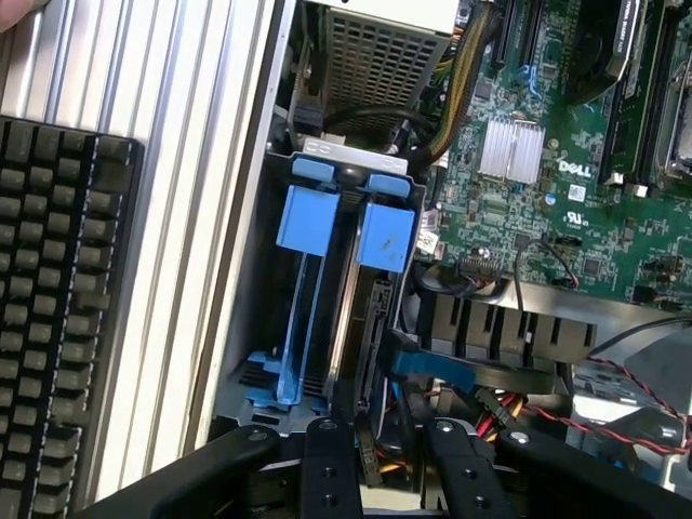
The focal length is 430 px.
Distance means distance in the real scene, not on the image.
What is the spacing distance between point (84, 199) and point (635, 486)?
33.2 cm

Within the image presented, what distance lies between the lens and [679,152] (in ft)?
1.081

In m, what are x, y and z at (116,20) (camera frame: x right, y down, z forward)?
(-0.180, -0.192, 0.330)

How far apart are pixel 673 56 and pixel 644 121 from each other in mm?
77

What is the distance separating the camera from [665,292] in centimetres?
32.9

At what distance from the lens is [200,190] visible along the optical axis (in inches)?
13.16

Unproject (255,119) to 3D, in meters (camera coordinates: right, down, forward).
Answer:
(-0.035, -0.056, 0.165)

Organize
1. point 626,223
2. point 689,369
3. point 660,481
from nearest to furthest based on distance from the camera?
point 660,481
point 689,369
point 626,223

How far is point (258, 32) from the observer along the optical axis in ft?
1.108

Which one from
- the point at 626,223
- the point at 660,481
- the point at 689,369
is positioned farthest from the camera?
the point at 626,223

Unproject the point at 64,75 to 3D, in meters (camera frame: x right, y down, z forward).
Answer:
(-0.219, -0.147, 0.327)

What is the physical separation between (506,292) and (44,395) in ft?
1.139

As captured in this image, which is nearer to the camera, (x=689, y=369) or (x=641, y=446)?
(x=641, y=446)

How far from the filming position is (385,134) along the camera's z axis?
305 mm

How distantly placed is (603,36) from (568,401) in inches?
9.09

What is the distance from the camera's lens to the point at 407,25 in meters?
0.172

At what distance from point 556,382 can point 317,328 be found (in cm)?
14.3

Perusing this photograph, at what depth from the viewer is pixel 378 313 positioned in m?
0.184

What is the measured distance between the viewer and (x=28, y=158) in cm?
29.2

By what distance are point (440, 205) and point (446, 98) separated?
85mm

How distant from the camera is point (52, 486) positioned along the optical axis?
0.296 metres

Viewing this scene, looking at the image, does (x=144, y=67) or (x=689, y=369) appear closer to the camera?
(x=689, y=369)

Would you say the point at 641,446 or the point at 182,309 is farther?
the point at 182,309
